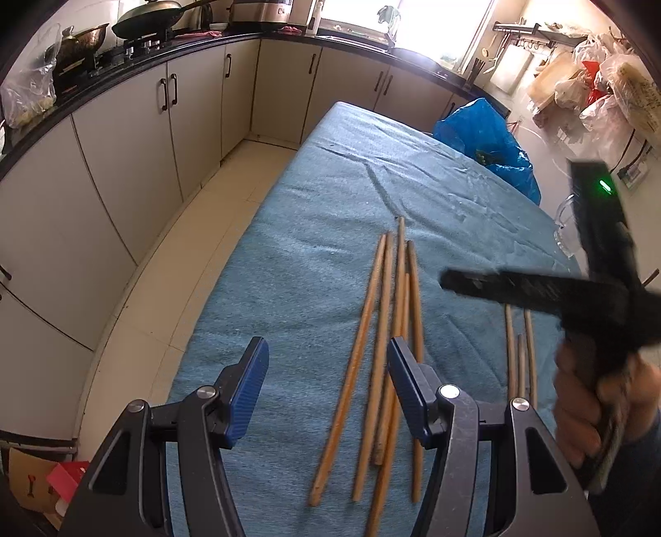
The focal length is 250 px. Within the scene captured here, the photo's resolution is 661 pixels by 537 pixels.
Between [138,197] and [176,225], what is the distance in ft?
1.14

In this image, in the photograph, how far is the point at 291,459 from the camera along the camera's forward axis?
0.13m

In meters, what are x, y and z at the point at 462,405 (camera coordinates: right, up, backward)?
(0.044, -0.042, -0.066)

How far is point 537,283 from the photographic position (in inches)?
3.87

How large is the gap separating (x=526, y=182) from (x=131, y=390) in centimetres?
144.7

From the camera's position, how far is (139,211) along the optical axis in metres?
0.73

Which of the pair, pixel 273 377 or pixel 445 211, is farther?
pixel 445 211

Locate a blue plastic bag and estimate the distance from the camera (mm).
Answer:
(488, 141), 635 mm

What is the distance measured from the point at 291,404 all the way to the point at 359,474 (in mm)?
69

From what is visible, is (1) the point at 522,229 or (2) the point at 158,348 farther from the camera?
(2) the point at 158,348

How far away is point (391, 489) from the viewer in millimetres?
129

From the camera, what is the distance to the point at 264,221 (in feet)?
0.73

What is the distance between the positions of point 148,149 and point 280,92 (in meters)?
0.92

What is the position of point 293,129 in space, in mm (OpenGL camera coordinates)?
(-222, 928, -1404)

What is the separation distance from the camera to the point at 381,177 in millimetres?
311

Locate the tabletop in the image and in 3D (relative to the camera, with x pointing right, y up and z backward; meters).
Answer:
(314,215), at (-0.013, 0.060, -0.242)

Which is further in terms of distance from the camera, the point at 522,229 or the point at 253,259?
the point at 522,229

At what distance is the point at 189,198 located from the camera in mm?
1095

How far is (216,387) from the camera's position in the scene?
7.9cm
